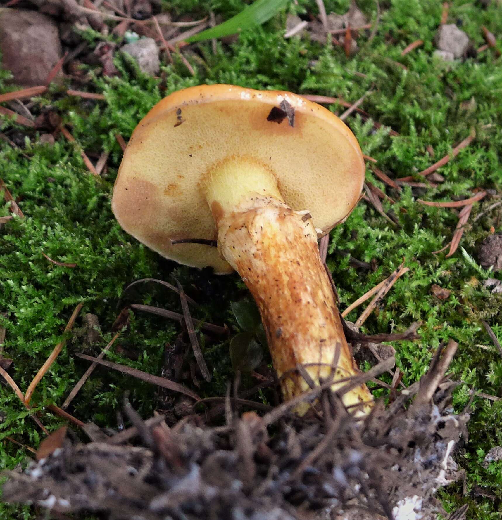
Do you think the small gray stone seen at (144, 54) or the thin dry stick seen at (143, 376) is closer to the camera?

The thin dry stick is closest.

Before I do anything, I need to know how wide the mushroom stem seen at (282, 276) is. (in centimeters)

Looks like 1.9 centimeters.

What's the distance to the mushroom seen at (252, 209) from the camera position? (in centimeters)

16.5 centimeters or so.

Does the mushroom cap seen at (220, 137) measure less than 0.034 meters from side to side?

no

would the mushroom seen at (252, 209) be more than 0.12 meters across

no

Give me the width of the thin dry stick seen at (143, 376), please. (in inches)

It's about 0.1 inches across.

